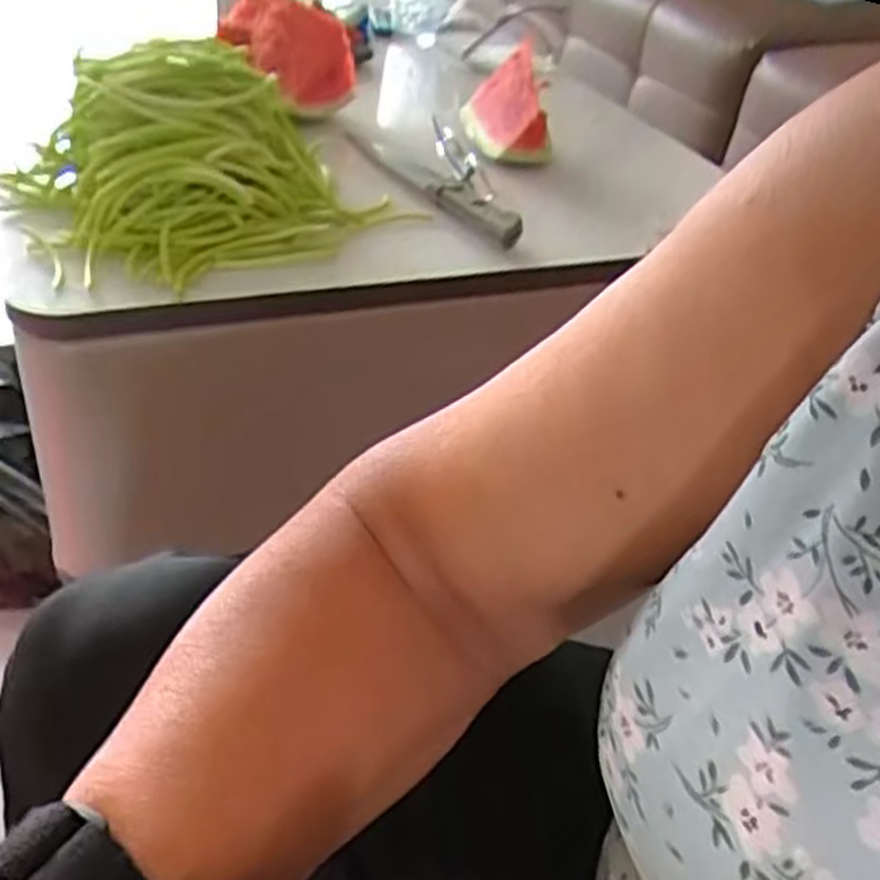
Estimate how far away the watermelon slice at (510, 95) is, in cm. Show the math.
Edge pixels: (524, 40), (524, 165)
Actual size ~ 12.5 cm
Size in the image = 165 - 40 = 125 px
Focal length ~ 900 px
Depth = focal length * actual size / size in the image = 900 * 12.5 / 125 = 90.0 cm
